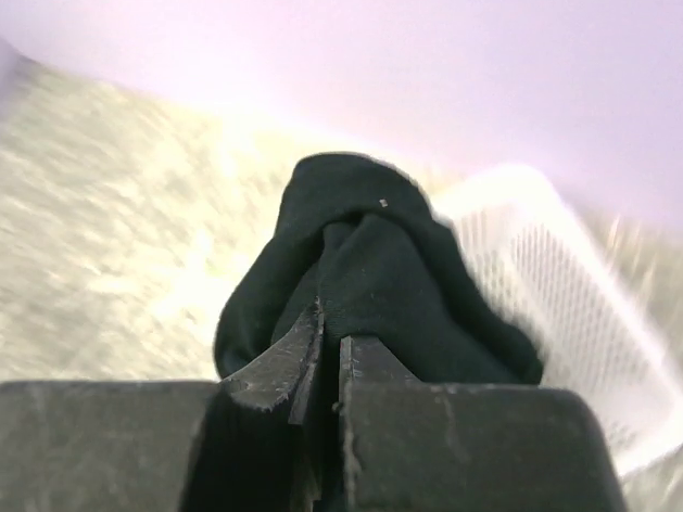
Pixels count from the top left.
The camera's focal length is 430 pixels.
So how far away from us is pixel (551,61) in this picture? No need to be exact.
32 centimetres.
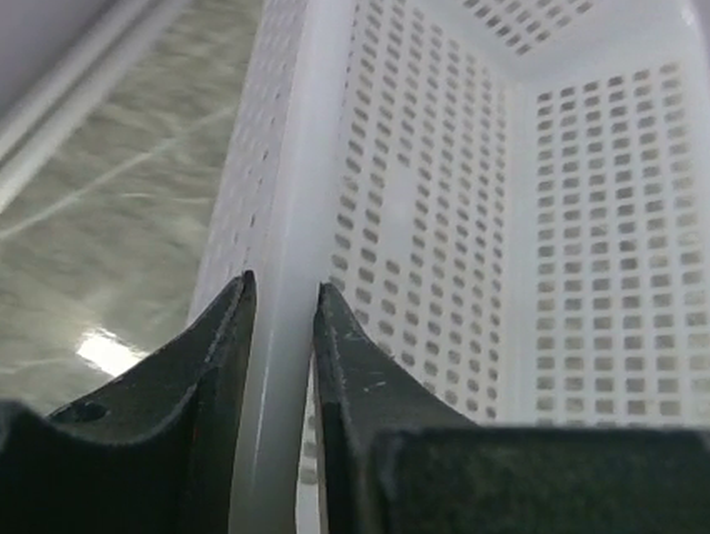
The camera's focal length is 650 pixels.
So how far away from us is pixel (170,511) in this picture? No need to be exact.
6 centimetres.
